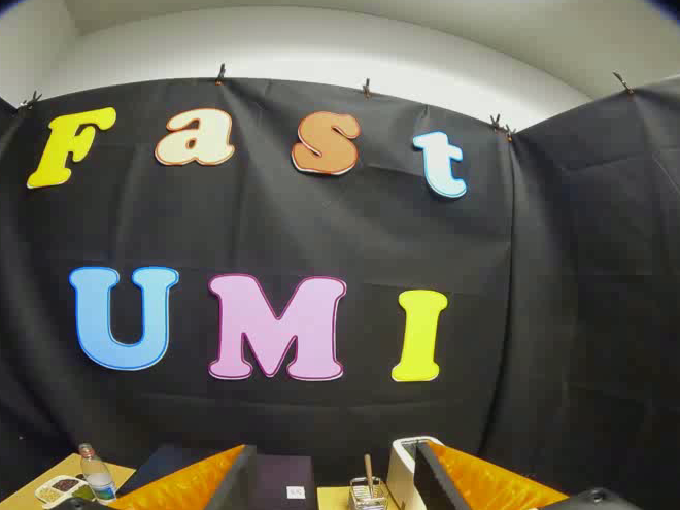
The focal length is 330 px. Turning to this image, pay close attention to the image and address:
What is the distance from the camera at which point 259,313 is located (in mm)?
806

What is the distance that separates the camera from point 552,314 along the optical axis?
36.08 inches

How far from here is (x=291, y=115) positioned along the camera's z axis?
0.902 m

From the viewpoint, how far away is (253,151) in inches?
33.87

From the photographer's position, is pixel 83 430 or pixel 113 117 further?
pixel 113 117

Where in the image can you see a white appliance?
(409, 477)

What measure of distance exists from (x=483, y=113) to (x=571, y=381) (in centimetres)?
112.2

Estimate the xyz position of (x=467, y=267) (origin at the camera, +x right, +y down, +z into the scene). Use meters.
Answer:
(0.382, 0.035, 0.950)

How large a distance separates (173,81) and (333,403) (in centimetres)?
124.8

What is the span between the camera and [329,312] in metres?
0.843

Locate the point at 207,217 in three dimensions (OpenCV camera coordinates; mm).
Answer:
(-341, -118, 812)

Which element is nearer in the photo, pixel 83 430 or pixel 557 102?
pixel 83 430

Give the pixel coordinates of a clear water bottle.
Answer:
(96, 475)

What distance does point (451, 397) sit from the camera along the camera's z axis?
2.880 ft

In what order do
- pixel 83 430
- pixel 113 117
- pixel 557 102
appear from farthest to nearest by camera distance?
pixel 557 102 → pixel 113 117 → pixel 83 430

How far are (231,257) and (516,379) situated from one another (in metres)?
0.969

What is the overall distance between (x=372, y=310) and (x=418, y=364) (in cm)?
22.8

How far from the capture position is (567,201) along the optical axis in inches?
36.48

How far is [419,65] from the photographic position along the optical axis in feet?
3.465
